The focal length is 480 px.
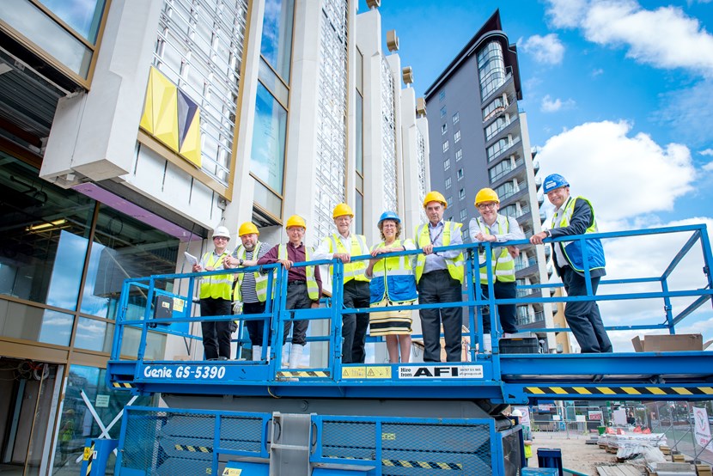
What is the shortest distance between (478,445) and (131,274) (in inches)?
365

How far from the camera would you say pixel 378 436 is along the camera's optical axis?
15.8 ft

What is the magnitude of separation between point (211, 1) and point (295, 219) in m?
7.45

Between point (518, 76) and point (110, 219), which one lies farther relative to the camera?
point (518, 76)

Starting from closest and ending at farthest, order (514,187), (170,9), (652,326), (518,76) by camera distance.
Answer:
1. (652,326)
2. (170,9)
3. (514,187)
4. (518,76)

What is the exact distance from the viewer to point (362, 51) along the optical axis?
23234 millimetres

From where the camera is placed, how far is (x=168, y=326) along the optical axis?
924 centimetres

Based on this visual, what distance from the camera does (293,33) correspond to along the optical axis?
1553 centimetres

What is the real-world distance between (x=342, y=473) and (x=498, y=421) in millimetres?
1807

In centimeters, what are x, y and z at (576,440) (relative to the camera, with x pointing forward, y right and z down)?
(2944, 1365, 1253)

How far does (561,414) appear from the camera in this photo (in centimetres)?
4050

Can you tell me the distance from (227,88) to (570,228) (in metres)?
9.23

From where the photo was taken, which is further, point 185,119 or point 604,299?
point 185,119

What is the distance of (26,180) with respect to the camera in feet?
31.3

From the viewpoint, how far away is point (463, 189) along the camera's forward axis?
64.6 meters

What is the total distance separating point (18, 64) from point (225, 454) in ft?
20.9

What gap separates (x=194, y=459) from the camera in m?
5.48

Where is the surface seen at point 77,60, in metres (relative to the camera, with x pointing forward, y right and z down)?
(7.84, -4.60, -2.93)

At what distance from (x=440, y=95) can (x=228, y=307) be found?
74266 millimetres

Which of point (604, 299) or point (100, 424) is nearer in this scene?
point (604, 299)

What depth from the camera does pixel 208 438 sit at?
549 cm

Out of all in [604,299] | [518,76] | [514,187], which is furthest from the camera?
[518,76]

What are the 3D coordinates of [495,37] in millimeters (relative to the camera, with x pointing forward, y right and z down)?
(66562, 19430, -28093)
